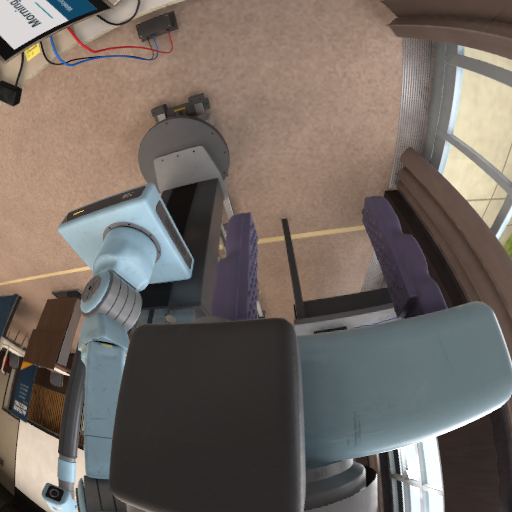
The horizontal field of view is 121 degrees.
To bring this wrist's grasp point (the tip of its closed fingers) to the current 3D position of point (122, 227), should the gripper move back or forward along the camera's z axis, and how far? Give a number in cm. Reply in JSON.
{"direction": "forward", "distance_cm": 39.8}

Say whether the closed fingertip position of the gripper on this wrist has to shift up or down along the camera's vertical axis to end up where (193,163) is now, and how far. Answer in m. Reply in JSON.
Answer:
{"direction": "up", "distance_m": 0.397}

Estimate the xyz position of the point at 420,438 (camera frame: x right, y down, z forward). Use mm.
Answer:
(37, 41, 34)

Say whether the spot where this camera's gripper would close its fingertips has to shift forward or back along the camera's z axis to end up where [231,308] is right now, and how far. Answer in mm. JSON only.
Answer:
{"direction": "back", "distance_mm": 39}

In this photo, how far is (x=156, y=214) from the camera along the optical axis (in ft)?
1.719

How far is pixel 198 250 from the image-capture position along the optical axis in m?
0.765

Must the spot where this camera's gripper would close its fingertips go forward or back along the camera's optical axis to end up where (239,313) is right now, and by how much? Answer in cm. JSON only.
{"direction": "back", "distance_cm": 3.9}

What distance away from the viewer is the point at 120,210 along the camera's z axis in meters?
0.488

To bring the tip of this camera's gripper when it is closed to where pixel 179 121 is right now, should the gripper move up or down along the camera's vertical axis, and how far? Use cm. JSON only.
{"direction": "up", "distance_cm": 54.2}

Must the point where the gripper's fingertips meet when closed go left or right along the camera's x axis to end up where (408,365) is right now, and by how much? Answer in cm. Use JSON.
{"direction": "right", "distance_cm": 3.5}

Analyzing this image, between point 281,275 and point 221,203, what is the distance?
3.789ft

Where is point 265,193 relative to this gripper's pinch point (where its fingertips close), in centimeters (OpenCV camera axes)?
(5.9, -36.8, 133.5)

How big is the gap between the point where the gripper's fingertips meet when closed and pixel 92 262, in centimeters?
70.2

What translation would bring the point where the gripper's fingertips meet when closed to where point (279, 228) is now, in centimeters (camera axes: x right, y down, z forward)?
(16.4, -17.6, 155.6)

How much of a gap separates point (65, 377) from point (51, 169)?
5.074 meters

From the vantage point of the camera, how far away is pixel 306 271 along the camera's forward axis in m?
2.053

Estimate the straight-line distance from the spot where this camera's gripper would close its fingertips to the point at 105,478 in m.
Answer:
0.370

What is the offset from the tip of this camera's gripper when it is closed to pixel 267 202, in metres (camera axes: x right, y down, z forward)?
(0.073, -0.323, 1.387)

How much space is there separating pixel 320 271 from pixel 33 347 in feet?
10.134

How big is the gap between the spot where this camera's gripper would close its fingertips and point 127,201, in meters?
0.481
